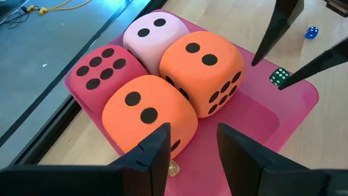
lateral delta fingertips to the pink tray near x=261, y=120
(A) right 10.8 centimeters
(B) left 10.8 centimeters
(A) right 10.8 centimeters
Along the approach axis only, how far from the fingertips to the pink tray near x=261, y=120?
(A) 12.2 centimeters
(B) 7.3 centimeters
(A) 12.2 centimeters
